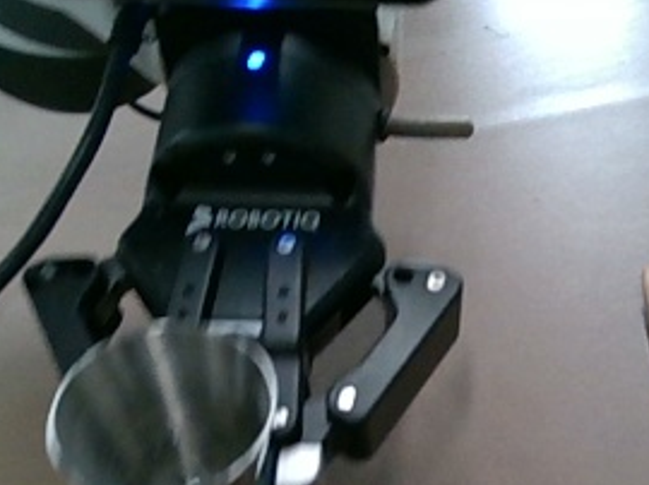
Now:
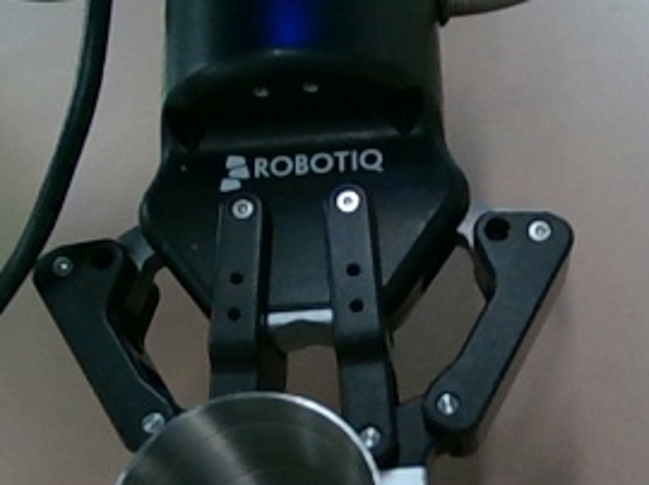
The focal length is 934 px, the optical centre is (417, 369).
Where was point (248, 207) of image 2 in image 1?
[207, 241]
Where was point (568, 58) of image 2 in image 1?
[493, 233]
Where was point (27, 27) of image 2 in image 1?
[3, 196]
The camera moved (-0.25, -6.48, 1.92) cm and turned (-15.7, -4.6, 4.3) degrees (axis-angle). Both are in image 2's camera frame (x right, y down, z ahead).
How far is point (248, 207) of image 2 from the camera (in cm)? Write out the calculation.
Same point in image 1: (207, 241)
Lens distortion: small
Without the rotation = (207, 241) rotated by (15.7, 4.6, -4.3) degrees = (252, -18)
Disparity in y = -18 - 207 = -225 px
Pixels from centre = -18 - 369 = -387 px
Depth = (focal length · move down - pixels from centre · move ahead) / disparity = (934 · (-6.48) - (-387) · 1.92) / (-225) = (-6052.32 - (-743.04)) / (-225) = -5309.28 / (-225) = 23.6 cm
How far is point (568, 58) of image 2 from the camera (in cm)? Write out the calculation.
Same point in image 1: (493, 233)
Lens distortion: small
Without the rotation = (493, 233) rotated by (15.7, 4.6, -4.3) degrees = (558, -58)
Disparity in y = -58 - 58 = -116 px
Pixels from centre = -58 - 369 = -427 px
Depth = (focal length · move down - pixels from centre · move ahead) / disparity = (934 · (-6.48) - (-427) · 1.92) / (-116) = (-6052.32 - (-819.84)) / (-116) = -5232.48 / (-116) = 45.1 cm
